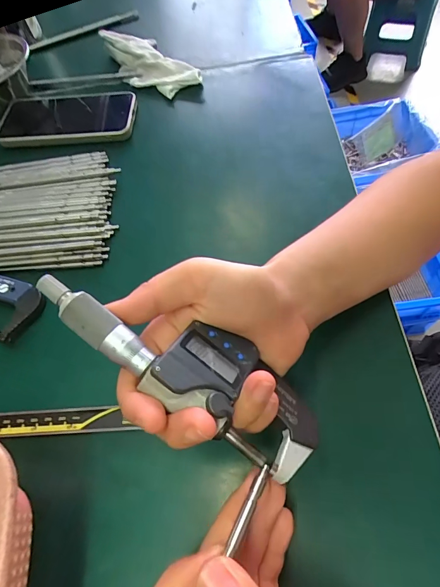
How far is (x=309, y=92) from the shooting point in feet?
1.241

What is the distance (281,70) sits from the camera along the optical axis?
408mm

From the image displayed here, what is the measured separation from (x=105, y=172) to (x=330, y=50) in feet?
5.929

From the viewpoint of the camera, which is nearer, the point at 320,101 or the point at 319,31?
the point at 320,101

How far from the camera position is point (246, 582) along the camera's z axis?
13.6cm

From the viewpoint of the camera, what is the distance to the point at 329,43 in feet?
5.283

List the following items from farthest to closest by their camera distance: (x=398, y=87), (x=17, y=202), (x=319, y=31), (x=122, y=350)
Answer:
(x=398, y=87) → (x=319, y=31) → (x=17, y=202) → (x=122, y=350)

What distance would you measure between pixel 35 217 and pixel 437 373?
0.409 meters

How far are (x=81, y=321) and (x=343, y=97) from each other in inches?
70.37

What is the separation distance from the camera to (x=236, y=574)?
0.452ft

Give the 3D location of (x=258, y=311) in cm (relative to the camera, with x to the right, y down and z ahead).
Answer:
(2.1, 1.0, 19.0)

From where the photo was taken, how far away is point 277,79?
403 millimetres

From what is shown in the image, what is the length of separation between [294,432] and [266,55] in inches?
17.19

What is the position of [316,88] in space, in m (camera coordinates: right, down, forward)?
(0.102, -0.218, 0.377)

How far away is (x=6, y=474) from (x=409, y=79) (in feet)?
7.308

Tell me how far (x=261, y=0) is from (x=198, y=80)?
0.370 feet

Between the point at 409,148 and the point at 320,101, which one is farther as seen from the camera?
the point at 409,148

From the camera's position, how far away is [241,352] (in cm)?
19.1

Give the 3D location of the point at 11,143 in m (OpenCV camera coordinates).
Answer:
(-0.225, -0.162, 0.382)

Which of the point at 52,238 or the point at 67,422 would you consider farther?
the point at 52,238

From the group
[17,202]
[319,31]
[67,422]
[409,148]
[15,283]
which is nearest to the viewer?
[67,422]

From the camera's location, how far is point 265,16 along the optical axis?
434 mm

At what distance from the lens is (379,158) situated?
3.408 feet
